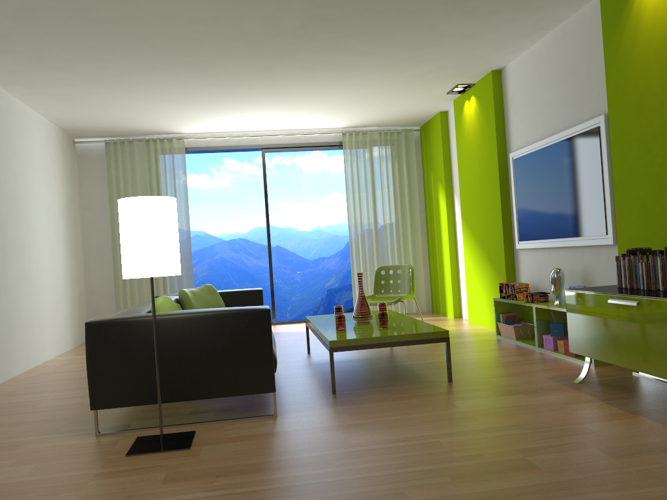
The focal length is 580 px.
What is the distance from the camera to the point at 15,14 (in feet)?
12.6

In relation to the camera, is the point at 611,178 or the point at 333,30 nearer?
the point at 611,178

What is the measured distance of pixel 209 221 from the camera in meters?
13.8

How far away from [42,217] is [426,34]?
435 centimetres

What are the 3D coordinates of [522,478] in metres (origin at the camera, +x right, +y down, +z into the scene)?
(0.72, 0.87, 2.20)

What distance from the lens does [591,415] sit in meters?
2.93

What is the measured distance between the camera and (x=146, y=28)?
13.8ft

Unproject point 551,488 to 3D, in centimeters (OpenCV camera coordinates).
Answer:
(79, 86, 209)

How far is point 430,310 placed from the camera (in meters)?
8.20

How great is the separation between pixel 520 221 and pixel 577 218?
0.97m

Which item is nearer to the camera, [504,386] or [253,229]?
[504,386]

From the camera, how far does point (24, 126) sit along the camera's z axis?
228 inches

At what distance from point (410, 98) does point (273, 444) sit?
4.82 meters

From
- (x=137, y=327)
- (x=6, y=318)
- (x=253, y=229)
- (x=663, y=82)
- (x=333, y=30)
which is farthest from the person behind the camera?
(x=253, y=229)

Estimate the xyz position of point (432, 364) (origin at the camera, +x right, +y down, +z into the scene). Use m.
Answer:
(0.77, 0.89, 4.49)

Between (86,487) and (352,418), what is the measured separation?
135cm

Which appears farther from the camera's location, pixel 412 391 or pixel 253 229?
pixel 253 229

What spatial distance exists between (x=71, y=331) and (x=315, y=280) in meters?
7.76

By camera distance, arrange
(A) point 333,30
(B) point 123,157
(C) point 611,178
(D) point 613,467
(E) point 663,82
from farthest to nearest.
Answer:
(B) point 123,157 → (A) point 333,30 → (C) point 611,178 → (E) point 663,82 → (D) point 613,467

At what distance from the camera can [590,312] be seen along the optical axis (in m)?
3.44

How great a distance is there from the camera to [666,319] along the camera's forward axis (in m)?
2.81

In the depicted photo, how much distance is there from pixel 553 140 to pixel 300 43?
2246 millimetres

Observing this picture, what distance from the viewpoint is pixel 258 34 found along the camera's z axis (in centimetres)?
445
